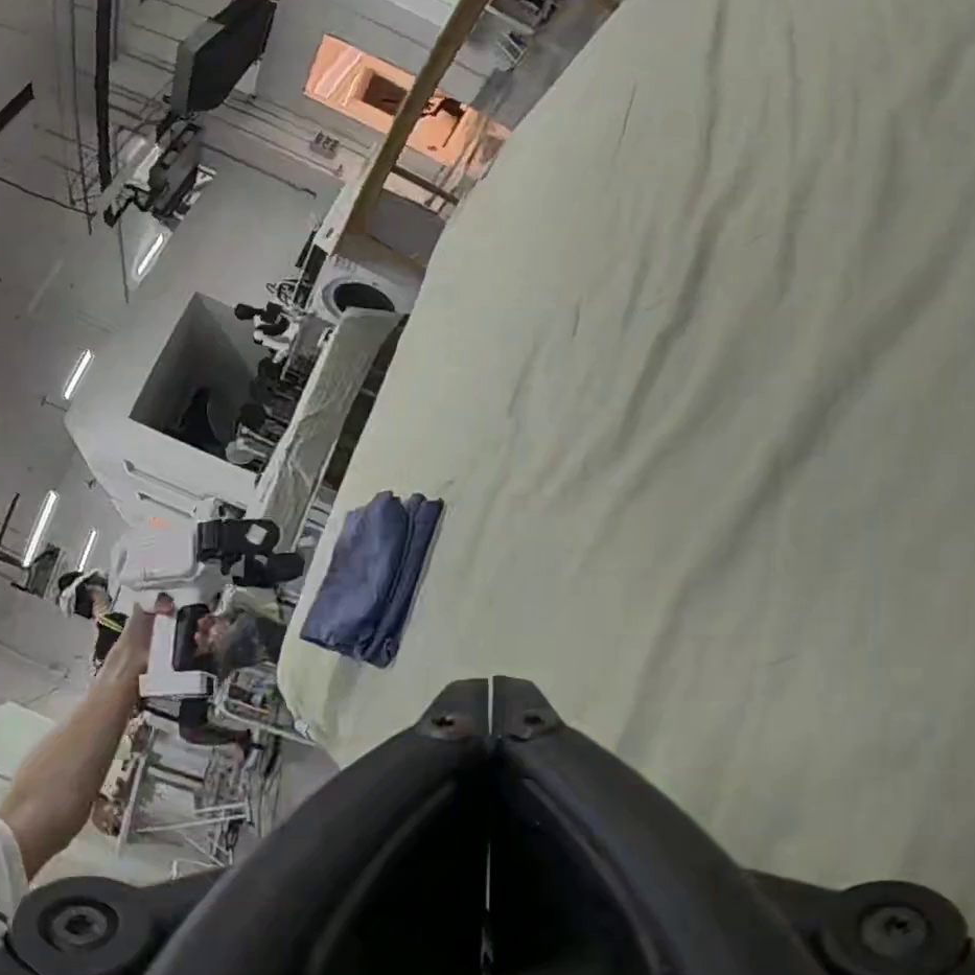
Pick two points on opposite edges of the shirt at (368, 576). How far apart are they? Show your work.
Real span ≈ 16.2 cm
Edges: (342, 655), (396, 495)
Apparent span = √((396 - 342)² + (655 - 495)²) = 169 px
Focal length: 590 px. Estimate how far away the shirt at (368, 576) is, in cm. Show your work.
Distance = focal length × real span / apparent span = 590 × 16.2 / 169 = 56.6 cm
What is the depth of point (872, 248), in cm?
20.1
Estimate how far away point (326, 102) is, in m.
7.098
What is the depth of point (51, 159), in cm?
545.9
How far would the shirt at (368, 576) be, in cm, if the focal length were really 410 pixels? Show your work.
Distance = focal length × real span / apparent span = 410 × 16.2 / 169 = 39.3 cm
